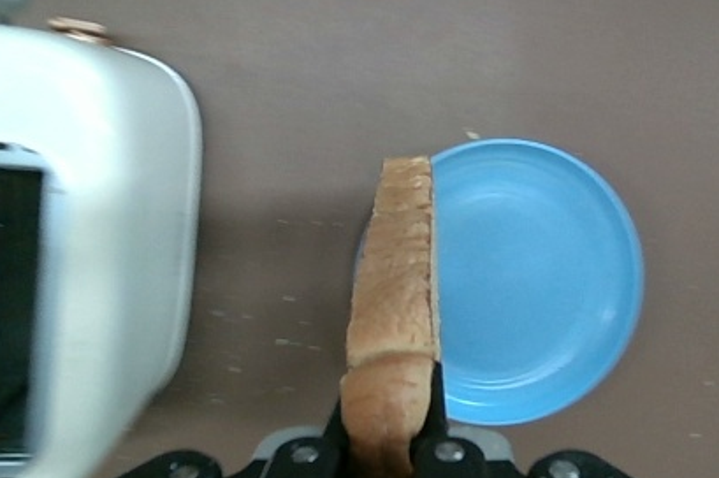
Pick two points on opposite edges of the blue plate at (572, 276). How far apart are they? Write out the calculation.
Real span ≈ 19.2 cm
Opposite edges: (536, 142), (541, 416)
Apparent span = sqrt((541 - 536)^2 + (416 - 142)^2) = 274 px
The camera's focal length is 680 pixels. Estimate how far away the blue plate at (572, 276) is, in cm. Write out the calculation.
Depth = focal length * real span / apparent span = 680 * 19.2 / 274 = 47.6 cm
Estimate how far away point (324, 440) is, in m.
0.122
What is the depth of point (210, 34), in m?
0.453
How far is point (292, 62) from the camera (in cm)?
46.2
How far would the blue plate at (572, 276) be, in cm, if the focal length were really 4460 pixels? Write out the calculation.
Depth = focal length * real span / apparent span = 4460 * 19.2 / 274 = 312.5 cm
